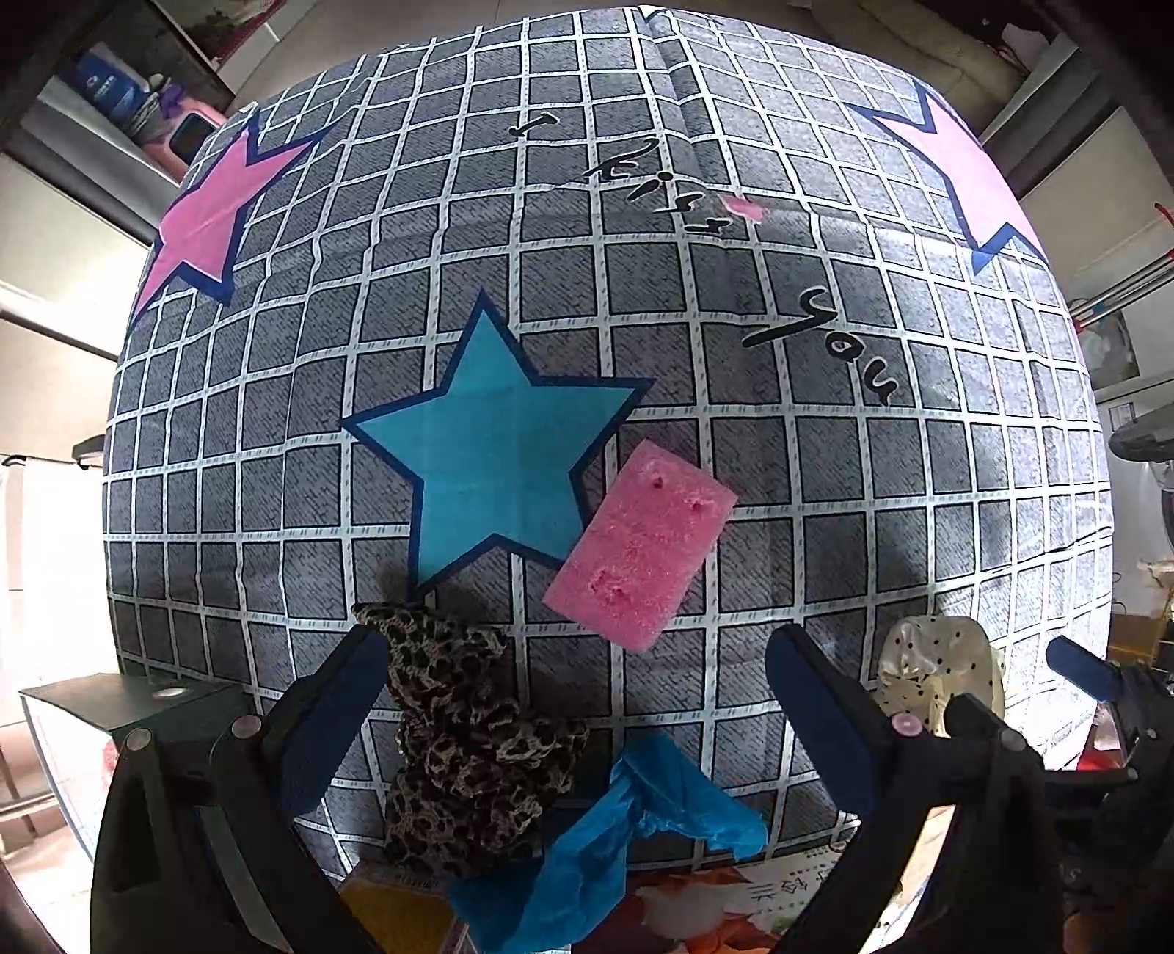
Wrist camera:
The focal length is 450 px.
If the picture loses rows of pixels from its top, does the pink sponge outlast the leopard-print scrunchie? no
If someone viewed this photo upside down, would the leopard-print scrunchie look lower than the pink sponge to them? no
